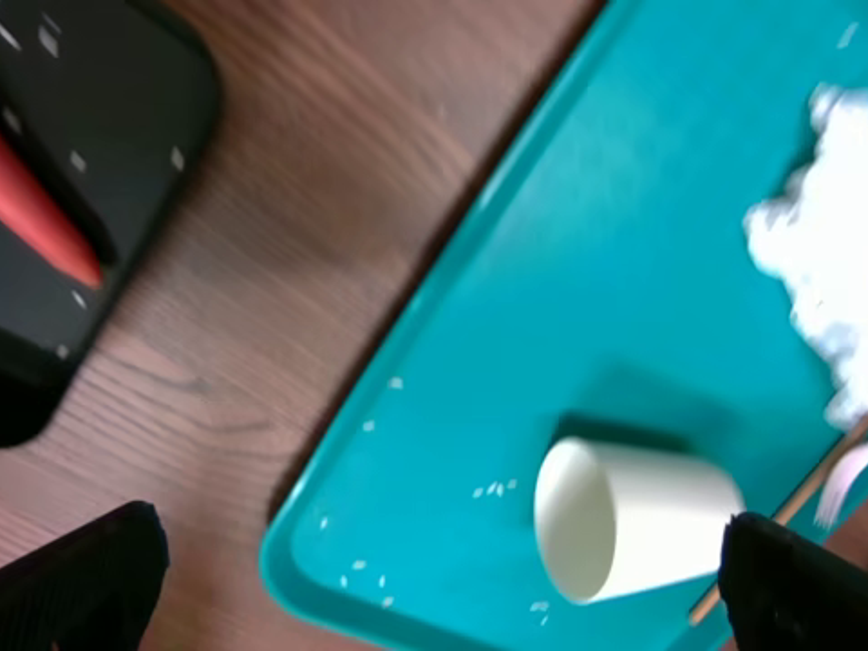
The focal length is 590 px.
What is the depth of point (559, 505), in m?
0.308
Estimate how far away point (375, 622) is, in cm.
33.9
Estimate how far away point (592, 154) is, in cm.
26.0
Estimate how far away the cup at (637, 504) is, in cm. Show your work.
True size ≈ 7.0 cm
Edge pixels: (624, 594), (646, 449)
Size in the image = √((646 − 624)² + (594 − 449)²) = 147 px
Depth = focal length × true size / size in the image = 590 × 7.0 / 147 = 28.1 cm
